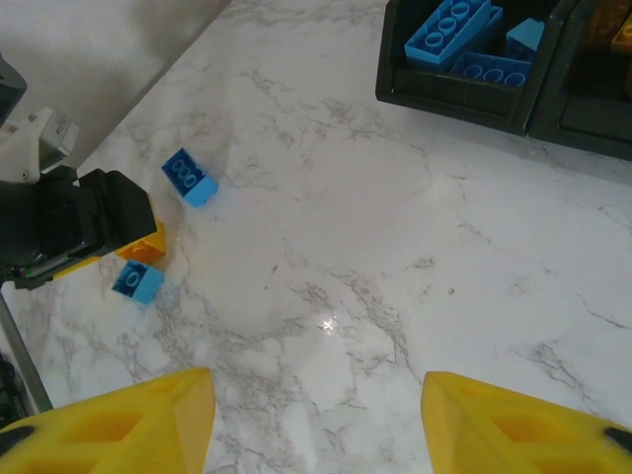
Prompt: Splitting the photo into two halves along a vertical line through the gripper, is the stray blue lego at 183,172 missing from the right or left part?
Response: Right

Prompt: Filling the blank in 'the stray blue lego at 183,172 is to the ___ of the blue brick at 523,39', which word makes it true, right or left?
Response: Left

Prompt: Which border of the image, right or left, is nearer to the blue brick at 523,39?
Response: Right

